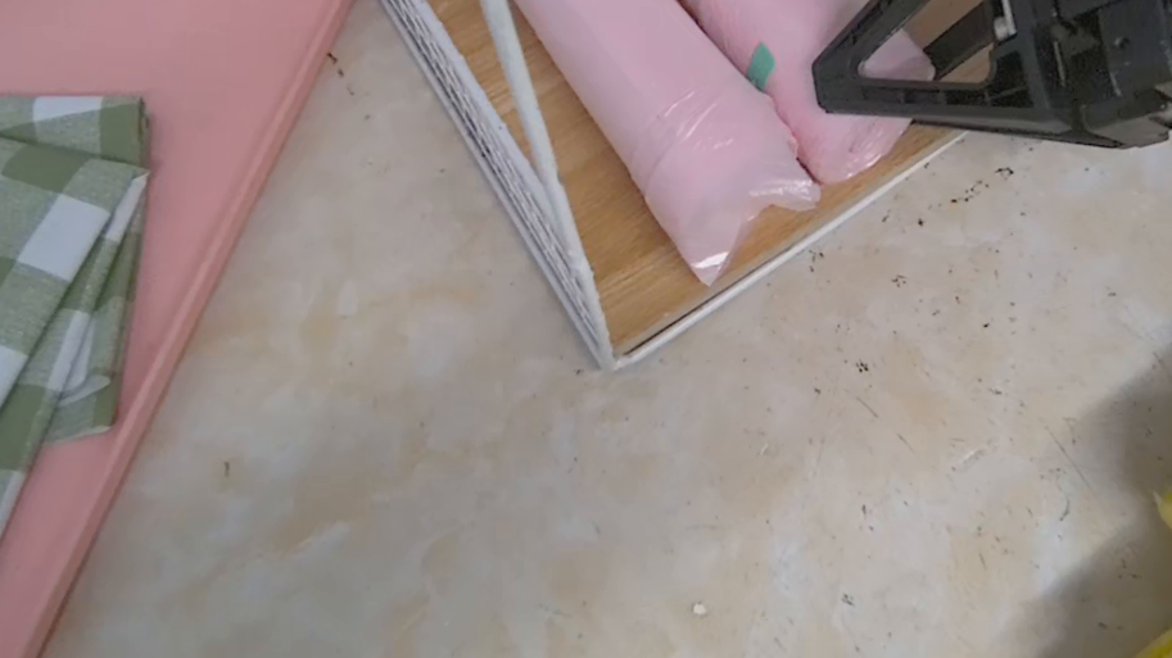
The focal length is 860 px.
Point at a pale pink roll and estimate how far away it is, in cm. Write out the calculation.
Position in the image: (701, 140)
Opposite edges: (584, 105), (700, 30)
Size in the image = sqrt((700 - 584)**2 + (105 - 30)**2) = 138 px
Actual size ~ 4.3 cm
Distance = focal length * actual size / size in the image = 860 * 4.3 / 138 = 26.8 cm
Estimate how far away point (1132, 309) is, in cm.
29.6
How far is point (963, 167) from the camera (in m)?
0.32
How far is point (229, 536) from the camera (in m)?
0.27
